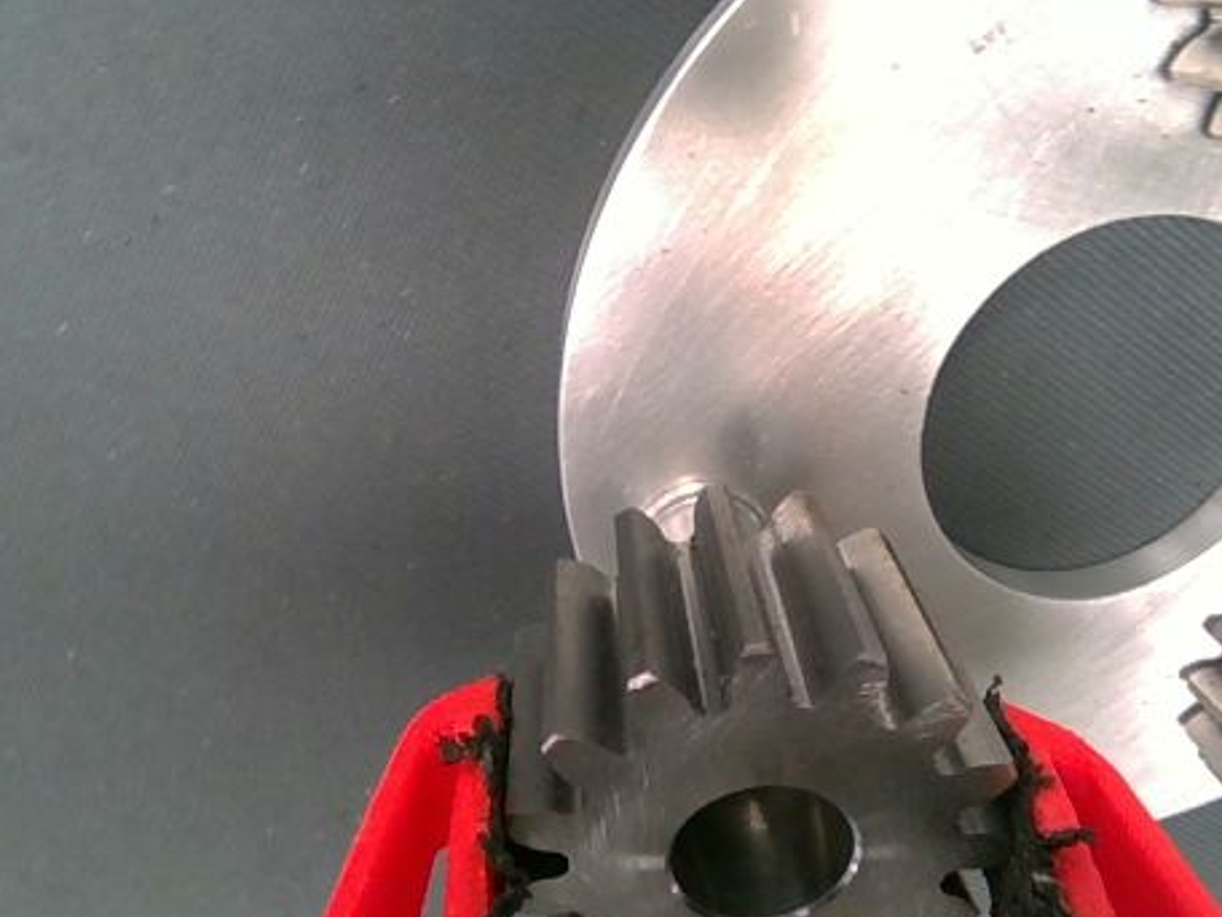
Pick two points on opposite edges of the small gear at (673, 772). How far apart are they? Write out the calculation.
Real size ≈ 3.6 cm
Opposite edges: (507, 820), (965, 689)
Size in pixels = √((965 - 507)² + (820 - 689)²) = 476 px
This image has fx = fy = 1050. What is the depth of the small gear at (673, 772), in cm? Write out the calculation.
Depth = focal length · real size / size in pixels = 1050 · 3.6 / 476 = 7.9 cm
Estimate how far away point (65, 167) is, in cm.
11.3
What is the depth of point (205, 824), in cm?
15.3
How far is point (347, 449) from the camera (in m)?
0.130
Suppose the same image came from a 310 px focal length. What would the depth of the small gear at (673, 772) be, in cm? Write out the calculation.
Depth = focal length · real size / size in pixels = 310 · 3.6 / 476 = 2.3 cm
